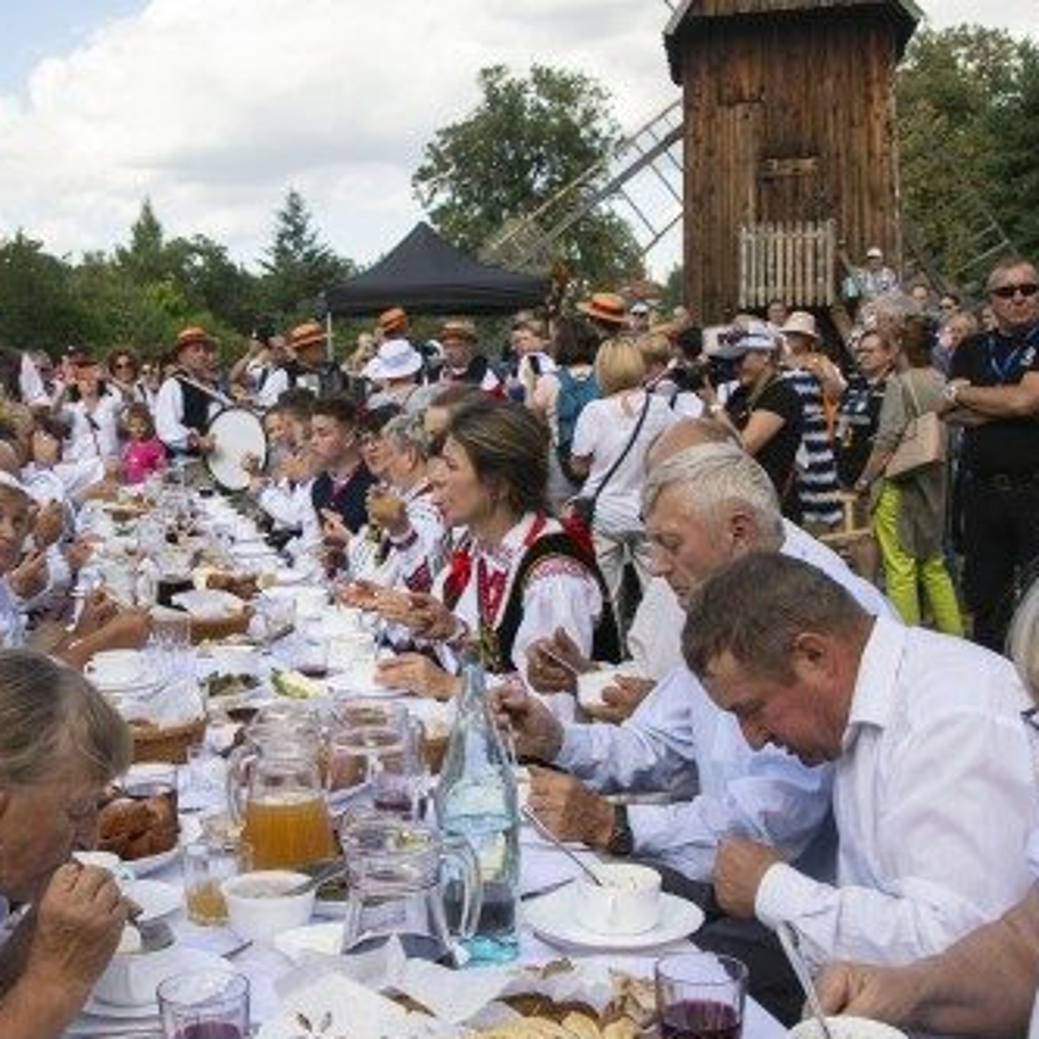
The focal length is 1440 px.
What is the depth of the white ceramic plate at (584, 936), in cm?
253.0
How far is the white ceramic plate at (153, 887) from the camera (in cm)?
273.9
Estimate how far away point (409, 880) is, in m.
2.30
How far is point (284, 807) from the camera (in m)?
2.87
